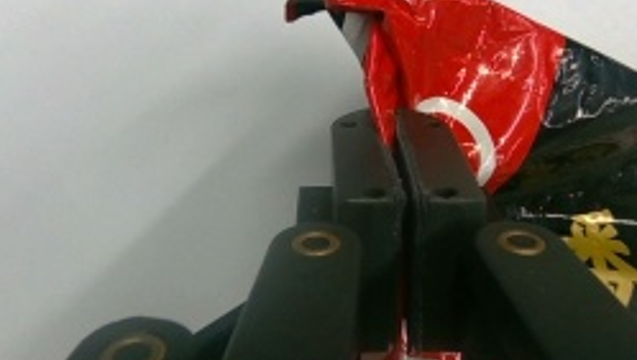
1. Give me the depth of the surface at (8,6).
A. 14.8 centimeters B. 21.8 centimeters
A
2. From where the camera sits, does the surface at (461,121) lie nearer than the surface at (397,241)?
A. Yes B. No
B
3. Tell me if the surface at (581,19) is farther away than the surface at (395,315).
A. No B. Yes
B
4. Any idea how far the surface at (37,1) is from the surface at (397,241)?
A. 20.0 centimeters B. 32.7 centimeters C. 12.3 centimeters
C
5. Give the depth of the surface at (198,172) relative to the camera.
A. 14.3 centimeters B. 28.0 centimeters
A
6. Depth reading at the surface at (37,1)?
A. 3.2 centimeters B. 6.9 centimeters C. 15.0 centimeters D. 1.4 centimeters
C
